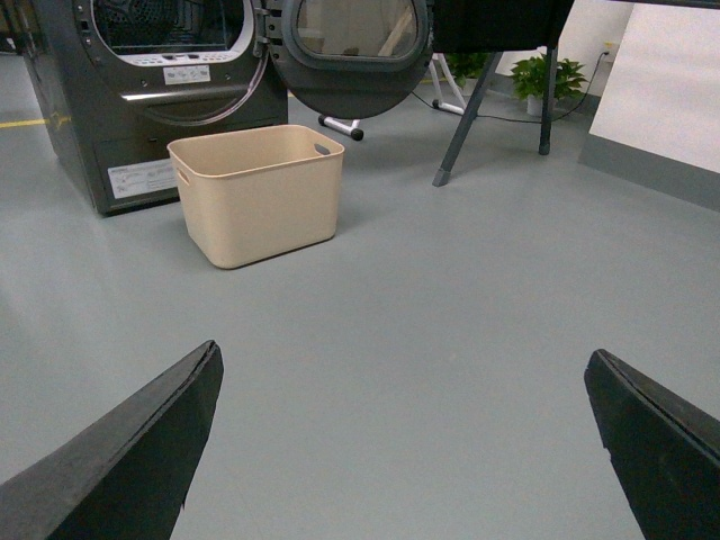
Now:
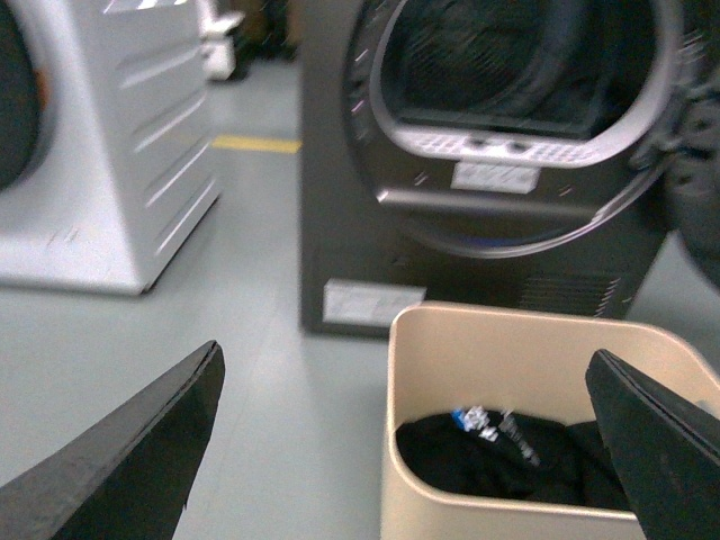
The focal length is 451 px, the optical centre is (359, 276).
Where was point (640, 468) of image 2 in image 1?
on the gripper
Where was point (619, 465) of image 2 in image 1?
on the gripper
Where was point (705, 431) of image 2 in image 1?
on the gripper
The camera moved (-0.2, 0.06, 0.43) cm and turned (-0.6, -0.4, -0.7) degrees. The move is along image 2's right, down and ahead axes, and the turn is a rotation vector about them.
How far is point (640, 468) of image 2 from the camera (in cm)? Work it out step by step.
Same point in image 1: it moves with the camera, so can't triangulate
Estimated depth ≈ 8.4 cm
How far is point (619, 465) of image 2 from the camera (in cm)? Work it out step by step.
Same point in image 1: it moves with the camera, so can't triangulate
Estimated depth ≈ 8.7 cm
